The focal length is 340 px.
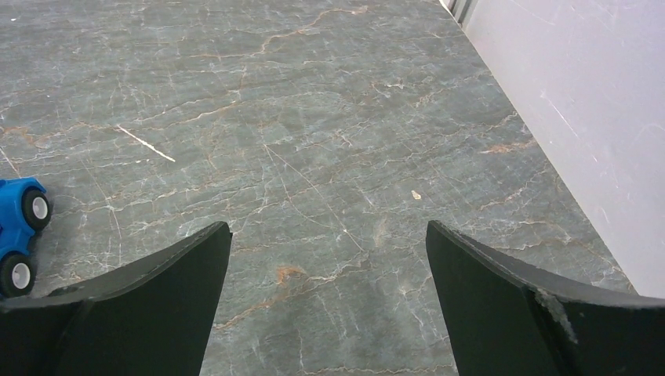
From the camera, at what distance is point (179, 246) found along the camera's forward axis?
0.11 m

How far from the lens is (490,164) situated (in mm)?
314

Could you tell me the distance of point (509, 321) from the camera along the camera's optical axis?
0.269ft

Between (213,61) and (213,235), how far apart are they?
289 millimetres

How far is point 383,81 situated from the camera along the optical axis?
1.214ft

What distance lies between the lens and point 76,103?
0.30m

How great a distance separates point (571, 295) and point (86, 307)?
0.10 m

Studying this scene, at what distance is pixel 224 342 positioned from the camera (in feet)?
0.65

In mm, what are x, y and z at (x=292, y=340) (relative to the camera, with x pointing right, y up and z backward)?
(-23, -91, -203)

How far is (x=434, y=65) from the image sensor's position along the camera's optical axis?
40.2 cm

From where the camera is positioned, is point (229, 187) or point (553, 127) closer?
point (229, 187)

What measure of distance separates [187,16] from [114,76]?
133 mm

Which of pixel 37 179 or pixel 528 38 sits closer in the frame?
pixel 37 179

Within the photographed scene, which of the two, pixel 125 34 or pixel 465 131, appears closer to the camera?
pixel 465 131

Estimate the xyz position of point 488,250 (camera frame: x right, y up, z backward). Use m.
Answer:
(0.049, -0.019, -0.106)

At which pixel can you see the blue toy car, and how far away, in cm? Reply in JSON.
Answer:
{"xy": [19, 227], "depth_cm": 20.3}

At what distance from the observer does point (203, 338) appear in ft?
0.39

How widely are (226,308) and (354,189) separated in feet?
0.43
